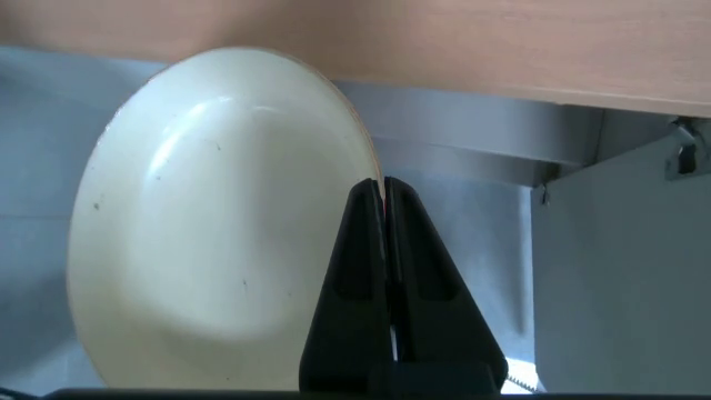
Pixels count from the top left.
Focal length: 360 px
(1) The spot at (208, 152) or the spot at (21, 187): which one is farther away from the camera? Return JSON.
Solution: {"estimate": "spot at (21, 187)"}
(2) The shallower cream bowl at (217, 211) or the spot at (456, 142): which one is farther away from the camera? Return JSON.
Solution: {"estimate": "spot at (456, 142)"}
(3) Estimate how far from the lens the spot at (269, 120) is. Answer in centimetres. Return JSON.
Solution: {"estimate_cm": 16.9}
